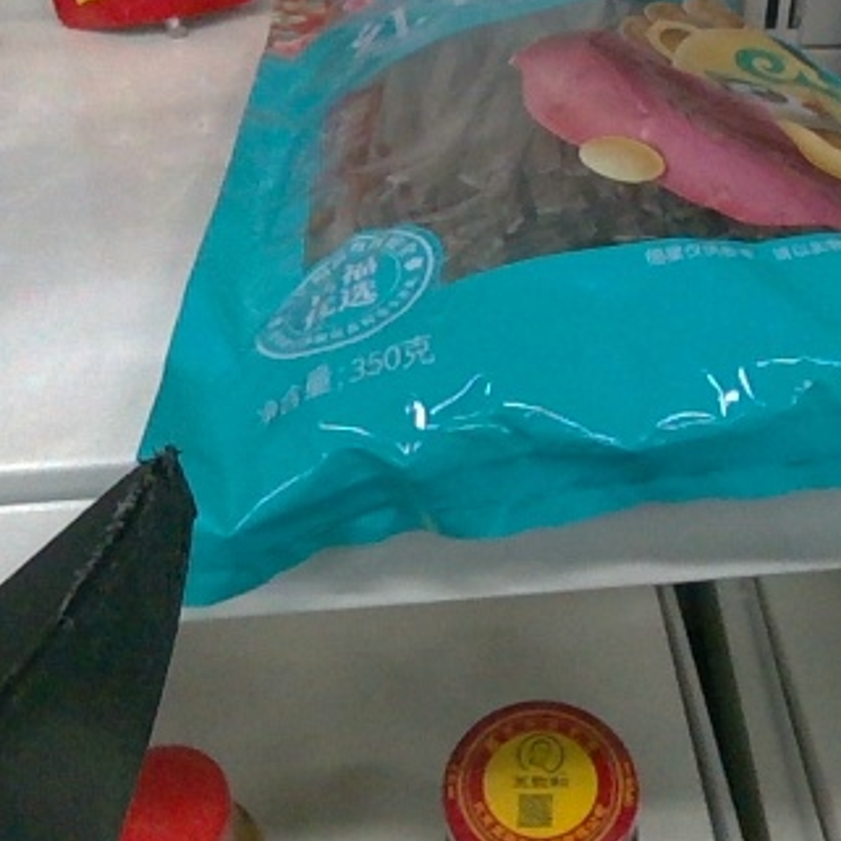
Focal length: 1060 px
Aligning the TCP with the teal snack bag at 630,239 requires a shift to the right.
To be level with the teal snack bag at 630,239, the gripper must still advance 0.12 meters.
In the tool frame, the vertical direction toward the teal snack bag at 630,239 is down.
